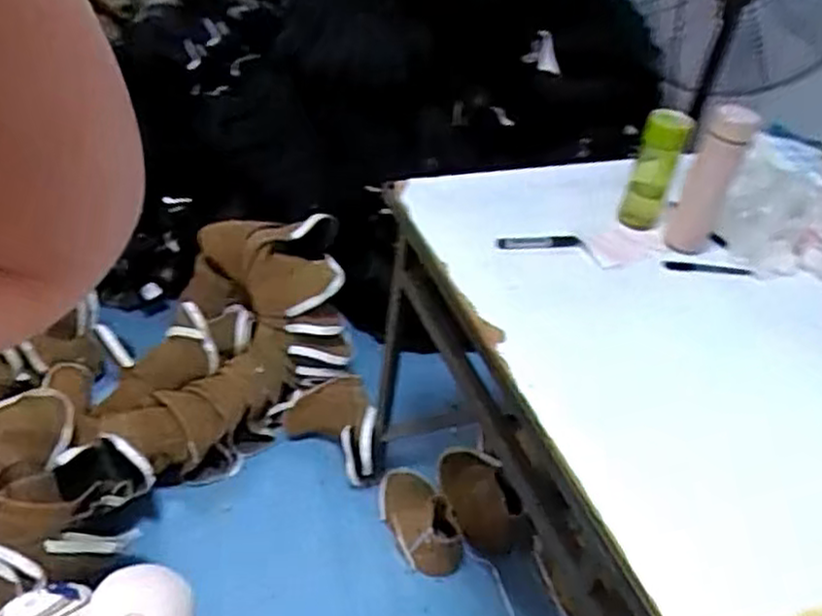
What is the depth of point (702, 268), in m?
1.231
